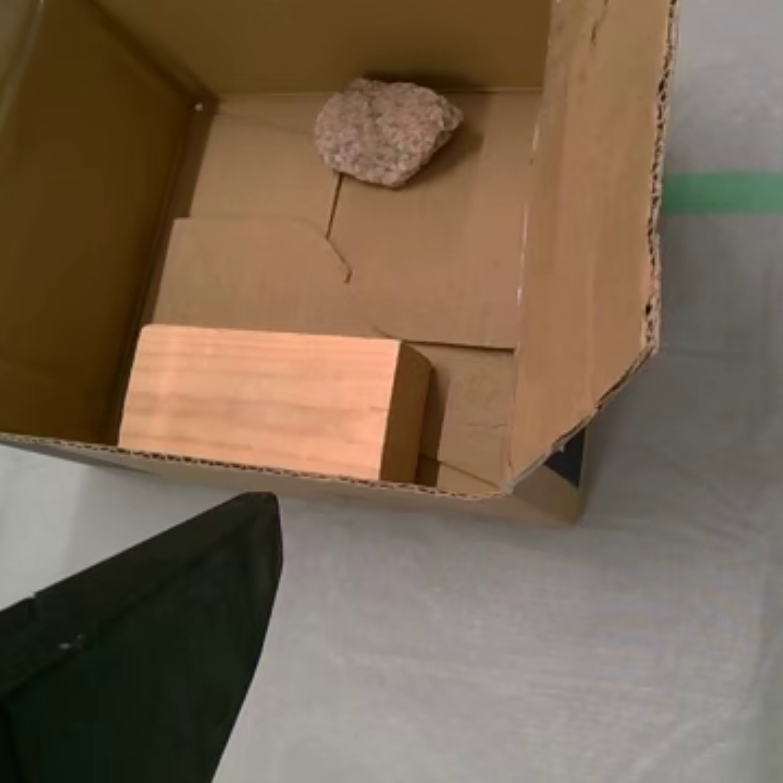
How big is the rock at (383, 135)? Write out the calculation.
Actual size ≈ 4.9 cm
Endpoints: (368, 184), (402, 81)
Apparent size = √((402 - 368)² + (184 - 81)²) = 108 px
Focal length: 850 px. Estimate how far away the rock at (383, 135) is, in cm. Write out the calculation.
Depth = focal length · actual size / apparent size = 850 · 4.9 / 108 = 38.6 cm
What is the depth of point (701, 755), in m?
0.306
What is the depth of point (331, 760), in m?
0.338
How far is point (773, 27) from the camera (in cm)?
37.2
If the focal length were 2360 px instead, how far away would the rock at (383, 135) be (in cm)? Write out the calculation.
Depth = focal length · actual size / apparent size = 2360 · 4.9 / 108 = 107.1 cm
